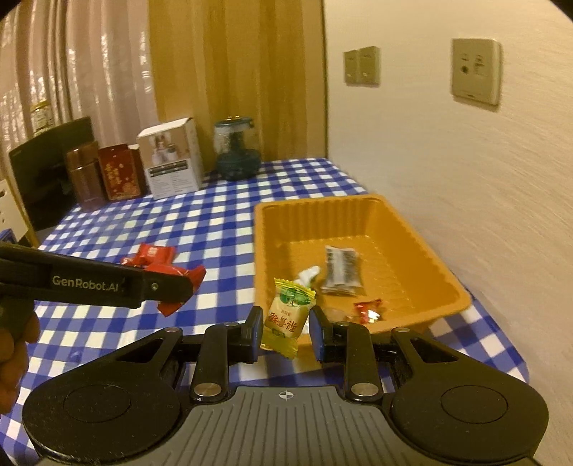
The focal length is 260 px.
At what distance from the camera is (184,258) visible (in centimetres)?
42.4

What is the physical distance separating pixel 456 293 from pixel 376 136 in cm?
39.3

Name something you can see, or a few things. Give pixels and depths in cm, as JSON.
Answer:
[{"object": "white packet", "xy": [308, 274], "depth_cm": 32.9}, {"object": "brown canister", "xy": [84, 172], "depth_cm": 57.7}, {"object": "small red candy", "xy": [369, 310], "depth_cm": 28.6}, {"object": "yellow candy packet", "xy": [287, 314], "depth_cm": 13.9}, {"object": "grey striped packet", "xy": [340, 269], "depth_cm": 33.7}]

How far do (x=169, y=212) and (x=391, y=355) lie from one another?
0.59m

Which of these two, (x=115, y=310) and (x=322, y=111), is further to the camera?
(x=322, y=111)

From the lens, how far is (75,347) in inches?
10.47

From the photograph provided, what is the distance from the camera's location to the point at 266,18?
0.55 meters

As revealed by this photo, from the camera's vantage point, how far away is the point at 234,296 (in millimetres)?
344

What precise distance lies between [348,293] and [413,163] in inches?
10.09

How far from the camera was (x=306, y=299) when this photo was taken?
142mm

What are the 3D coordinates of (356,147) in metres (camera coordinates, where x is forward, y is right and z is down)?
(0.611, 0.178, -0.243)

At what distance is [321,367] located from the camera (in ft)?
0.82

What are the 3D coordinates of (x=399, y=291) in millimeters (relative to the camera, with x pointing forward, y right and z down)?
(327, 151, 57)

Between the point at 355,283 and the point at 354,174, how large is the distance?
16.10 inches

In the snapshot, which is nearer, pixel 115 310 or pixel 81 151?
pixel 115 310

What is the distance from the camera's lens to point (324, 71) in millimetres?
669

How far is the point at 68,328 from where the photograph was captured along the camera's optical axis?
29.2 centimetres

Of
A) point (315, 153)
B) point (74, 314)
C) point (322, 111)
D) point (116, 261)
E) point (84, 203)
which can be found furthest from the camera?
point (315, 153)
